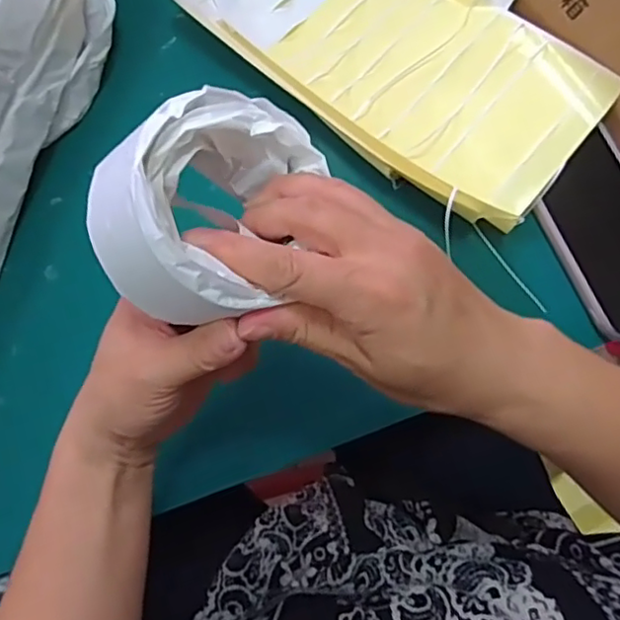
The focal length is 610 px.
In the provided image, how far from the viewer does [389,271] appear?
235 mm

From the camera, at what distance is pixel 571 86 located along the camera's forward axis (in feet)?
1.505

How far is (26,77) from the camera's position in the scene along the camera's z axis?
376mm

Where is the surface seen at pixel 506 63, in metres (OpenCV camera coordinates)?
(0.156, -0.199, 0.470)

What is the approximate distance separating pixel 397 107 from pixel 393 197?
2.96 inches

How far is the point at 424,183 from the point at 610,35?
0.182 metres

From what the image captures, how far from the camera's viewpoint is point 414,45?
47.5 centimetres

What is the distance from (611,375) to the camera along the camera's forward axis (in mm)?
293

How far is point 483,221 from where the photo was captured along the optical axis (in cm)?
45.0

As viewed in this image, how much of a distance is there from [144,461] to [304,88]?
0.911 ft

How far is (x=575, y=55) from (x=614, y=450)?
1.074 feet

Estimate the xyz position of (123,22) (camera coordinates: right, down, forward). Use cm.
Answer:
(-15.2, -23.6, 45.3)

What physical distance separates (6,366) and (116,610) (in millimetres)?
176

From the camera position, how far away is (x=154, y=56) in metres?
0.457

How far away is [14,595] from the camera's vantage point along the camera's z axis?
1.014 ft

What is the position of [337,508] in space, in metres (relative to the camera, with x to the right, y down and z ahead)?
(0.018, 0.145, 0.499)

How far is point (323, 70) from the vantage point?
455 mm
